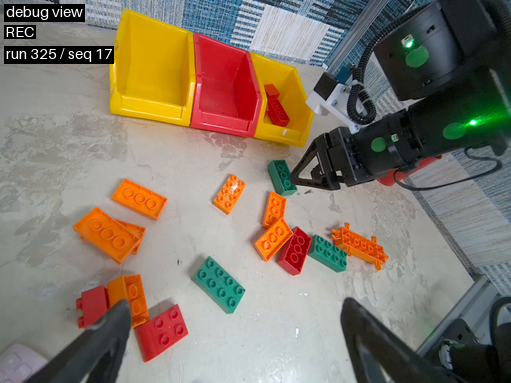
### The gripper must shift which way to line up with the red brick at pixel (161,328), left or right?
left

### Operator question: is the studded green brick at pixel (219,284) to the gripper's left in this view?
Yes

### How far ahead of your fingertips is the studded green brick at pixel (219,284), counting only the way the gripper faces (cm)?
12.8

